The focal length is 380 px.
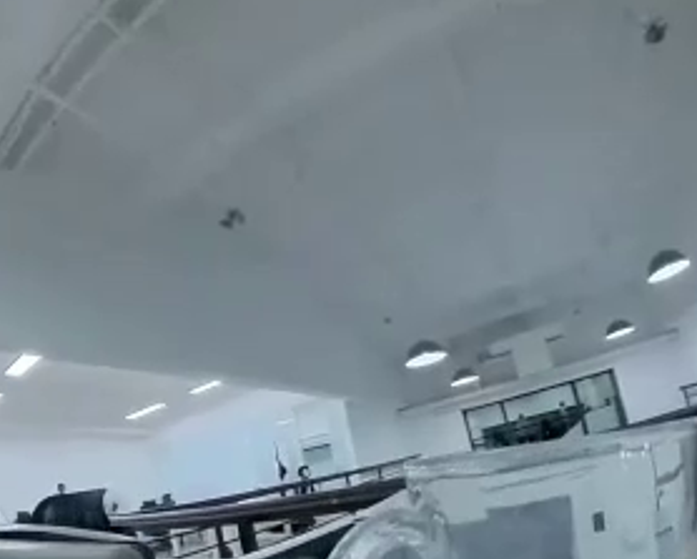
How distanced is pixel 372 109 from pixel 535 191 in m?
2.041

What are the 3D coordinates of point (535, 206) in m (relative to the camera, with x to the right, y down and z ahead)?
(2.038, -0.856, 4.032)

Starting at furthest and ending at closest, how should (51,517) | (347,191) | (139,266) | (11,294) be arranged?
1. (347,191)
2. (139,266)
3. (11,294)
4. (51,517)

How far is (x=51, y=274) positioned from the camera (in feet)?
7.226

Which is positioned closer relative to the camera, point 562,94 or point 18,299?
point 18,299

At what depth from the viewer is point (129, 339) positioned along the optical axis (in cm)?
262.9

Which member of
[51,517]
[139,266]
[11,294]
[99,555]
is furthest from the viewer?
[139,266]

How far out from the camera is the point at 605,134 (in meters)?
3.228

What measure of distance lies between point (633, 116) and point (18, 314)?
16.783 ft

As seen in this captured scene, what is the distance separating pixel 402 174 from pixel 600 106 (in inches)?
73.56

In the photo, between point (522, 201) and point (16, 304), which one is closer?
point (16, 304)

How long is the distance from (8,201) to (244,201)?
1.795 m

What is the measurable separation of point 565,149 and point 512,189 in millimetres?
651

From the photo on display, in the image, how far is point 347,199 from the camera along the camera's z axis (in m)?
3.565

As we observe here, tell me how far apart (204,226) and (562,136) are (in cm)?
332.1

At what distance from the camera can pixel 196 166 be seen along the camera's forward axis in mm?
2815

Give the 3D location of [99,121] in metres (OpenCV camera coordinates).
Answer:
(-1.541, -1.067, 2.142)

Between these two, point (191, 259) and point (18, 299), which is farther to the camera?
point (191, 259)

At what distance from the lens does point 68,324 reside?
225.3cm

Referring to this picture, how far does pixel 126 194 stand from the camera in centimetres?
271.2

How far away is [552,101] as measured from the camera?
2.950 meters

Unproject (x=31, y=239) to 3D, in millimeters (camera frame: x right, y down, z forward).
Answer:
(-2087, -369, 2118)

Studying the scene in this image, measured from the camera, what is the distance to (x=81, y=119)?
2055mm
